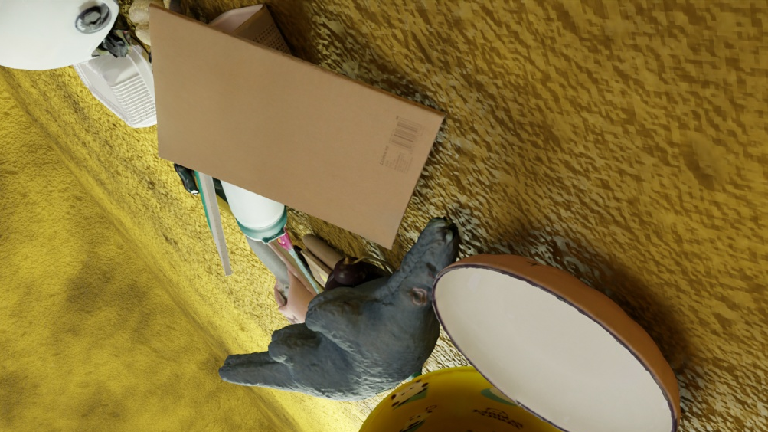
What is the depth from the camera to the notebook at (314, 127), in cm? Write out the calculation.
Edge pixels: (153, 67), (420, 174)
True size across the line of sight ≈ 21.5 cm
Apparent size = sqrt((420 - 153)^2 + (174 - 67)^2) = 288 px
Focal length ≈ 700 px
Depth = focal length * true size / apparent size = 700 * 21.5 / 288 = 52.3 cm
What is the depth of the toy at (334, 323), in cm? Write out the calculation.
Edge pixels: (224, 361), (454, 261)
True size across the line of sight ≈ 23.5 cm
Apparent size = sqrt((454 - 224)^2 + (361 - 261)^2) = 251 px
Depth = focal length * true size / apparent size = 700 * 23.5 / 251 = 65.5 cm
